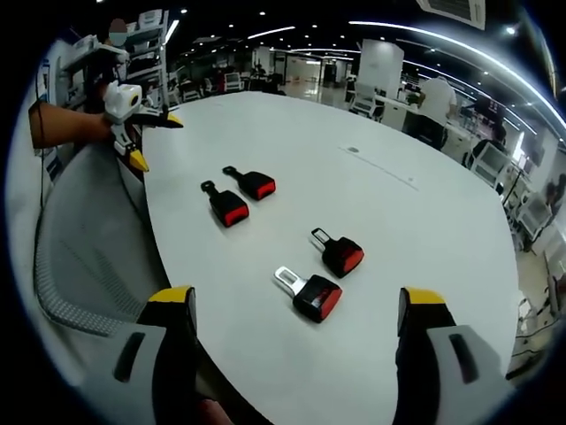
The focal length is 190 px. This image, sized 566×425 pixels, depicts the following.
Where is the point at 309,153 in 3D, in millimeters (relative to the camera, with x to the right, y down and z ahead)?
(66, -191, 586)

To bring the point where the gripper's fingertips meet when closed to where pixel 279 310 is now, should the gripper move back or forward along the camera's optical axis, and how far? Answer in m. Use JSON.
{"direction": "forward", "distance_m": 0.096}

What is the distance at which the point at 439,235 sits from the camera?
0.340 m

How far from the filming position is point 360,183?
18.62 inches

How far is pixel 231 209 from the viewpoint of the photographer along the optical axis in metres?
0.310

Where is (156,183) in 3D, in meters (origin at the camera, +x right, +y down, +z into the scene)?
(-0.354, -0.078, 0.408)

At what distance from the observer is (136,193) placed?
0.357 metres

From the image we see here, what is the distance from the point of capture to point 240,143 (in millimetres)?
606

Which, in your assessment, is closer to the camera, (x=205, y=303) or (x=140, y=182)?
(x=205, y=303)

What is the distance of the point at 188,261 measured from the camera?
0.859ft

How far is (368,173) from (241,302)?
0.490m

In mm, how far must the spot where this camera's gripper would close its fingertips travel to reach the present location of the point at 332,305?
114

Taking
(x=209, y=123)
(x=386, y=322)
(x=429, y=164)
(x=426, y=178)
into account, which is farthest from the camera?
(x=209, y=123)

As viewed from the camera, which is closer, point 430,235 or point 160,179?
point 430,235

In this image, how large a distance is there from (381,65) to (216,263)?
14.949 ft

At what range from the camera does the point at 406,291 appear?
9.0 cm

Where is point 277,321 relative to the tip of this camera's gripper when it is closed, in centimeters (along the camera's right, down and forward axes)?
(-1.8, 7.6, 8.3)

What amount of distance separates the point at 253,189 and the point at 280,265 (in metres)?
0.166

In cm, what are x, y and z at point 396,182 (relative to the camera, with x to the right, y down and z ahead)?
(33.0, -9.1, 50.2)

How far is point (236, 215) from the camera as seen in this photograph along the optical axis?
12.47 inches

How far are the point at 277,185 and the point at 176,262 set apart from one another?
0.275 m

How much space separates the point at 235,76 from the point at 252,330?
526.4 centimetres

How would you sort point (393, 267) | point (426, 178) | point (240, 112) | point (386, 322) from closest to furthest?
point (386, 322) → point (393, 267) → point (426, 178) → point (240, 112)

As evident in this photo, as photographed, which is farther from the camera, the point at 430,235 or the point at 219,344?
the point at 430,235

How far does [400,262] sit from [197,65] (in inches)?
239.14

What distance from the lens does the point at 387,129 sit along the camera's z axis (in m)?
1.030

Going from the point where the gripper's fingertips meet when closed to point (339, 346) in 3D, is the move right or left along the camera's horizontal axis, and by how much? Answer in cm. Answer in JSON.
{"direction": "right", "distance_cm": 5.9}
